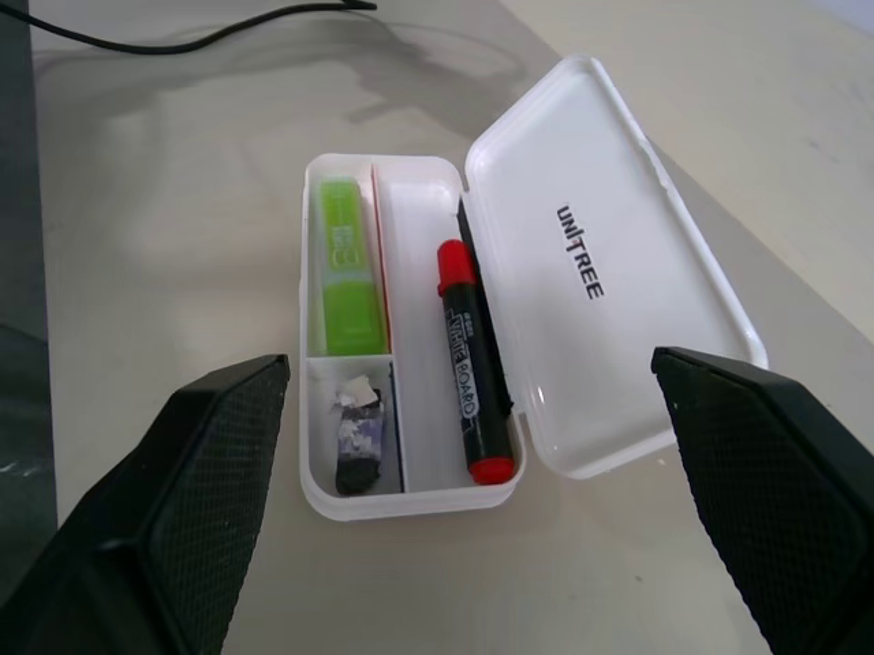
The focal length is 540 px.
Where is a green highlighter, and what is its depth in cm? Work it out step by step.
Position in the image: (353, 314)
Edge pixels: (321, 269), (369, 265)
Span in the image = √((369 − 321)² + (269 − 265)²) = 48 px
Actual span ≈ 2.3 cm
Depth = focal length × actual span / span in the image = 540 × 2.3 / 48 = 25.9 cm
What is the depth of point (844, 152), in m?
0.422
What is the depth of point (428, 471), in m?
0.212
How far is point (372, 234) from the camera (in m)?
0.289
